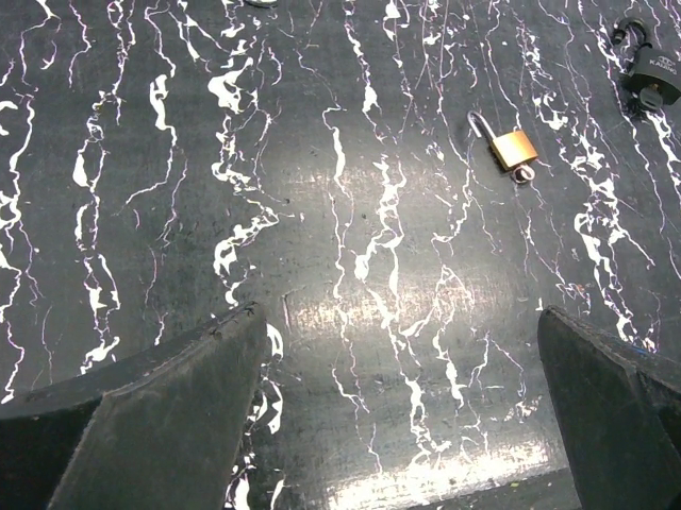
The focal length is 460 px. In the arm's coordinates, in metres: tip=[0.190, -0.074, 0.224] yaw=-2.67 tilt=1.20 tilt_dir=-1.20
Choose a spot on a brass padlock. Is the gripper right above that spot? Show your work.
Brass padlock: pixel (511, 146)
Going straight down, the gripper lands at: (337, 367)
Gap right in the image ≈ 0.151 m
Gap up in the image ≈ 0.205 m
Image right, in the arm's axes = (cos(yaw), sin(yaw)) = (cos(-2.67), sin(-2.67)) = (-0.891, -0.454)
Image up, in the arm's axes = (-sin(yaw), cos(yaw)) = (0.454, -0.891)
Move = gap right × image right + gap up × image up = 0.151 × (-0.891, -0.454) + 0.205 × (0.454, -0.891) = (-0.041, -0.251) m
New position = tip + move = (0.190, -0.074) + (-0.041, -0.251) = (0.149, -0.325) m
Length of the move = √((-0.041)² + (-0.251)²) = 0.254 m
Lined up (within 0.02 m)? 0.254 ≥ 0.02, so no
